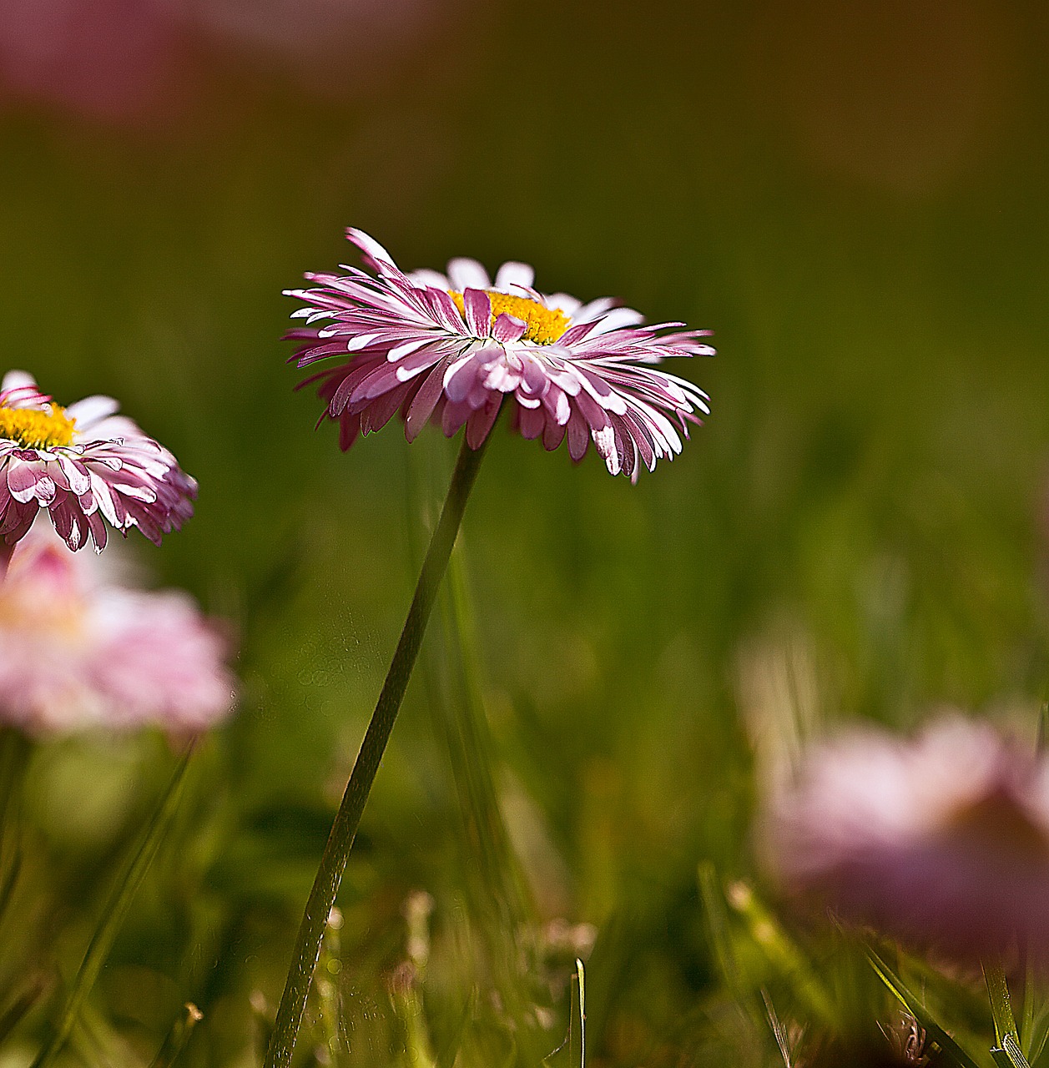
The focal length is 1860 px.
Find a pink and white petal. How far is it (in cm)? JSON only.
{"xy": [424, 403], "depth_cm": 14.5}
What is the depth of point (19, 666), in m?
0.208
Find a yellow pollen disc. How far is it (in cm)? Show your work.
Position in the image: (526, 312)
Edges: (450, 290), (567, 329)
Size in the image = sqrt((567 - 450)^2 + (329 - 290)^2) = 123 px
True size: about 1.0 cm
Distance = focal length * true size / size in the image = 1860 * 1.0 / 123 = 15.1 cm
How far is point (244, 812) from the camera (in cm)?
22.3
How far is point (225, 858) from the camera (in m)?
0.214
